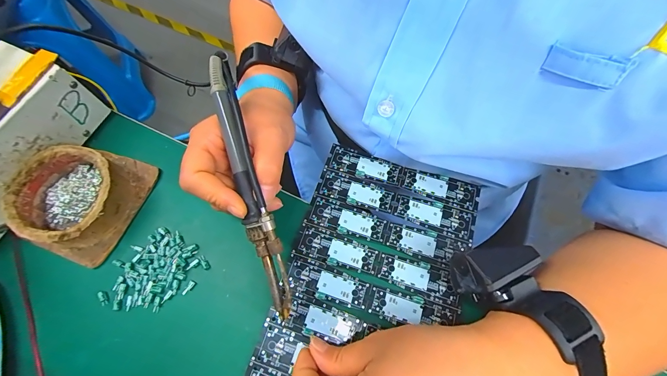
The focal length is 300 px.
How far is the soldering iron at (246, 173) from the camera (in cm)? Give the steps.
Opposite edges: (209, 56), (286, 318)
Physical span across the line of sight: about 20.2 cm
Span in the image = sqrt((286 - 209)^2 + (318 - 56)^2) = 273 px
Distance from the camera = focal length * physical span / span in the image = 300 * 20.2 / 273 = 22.2 cm
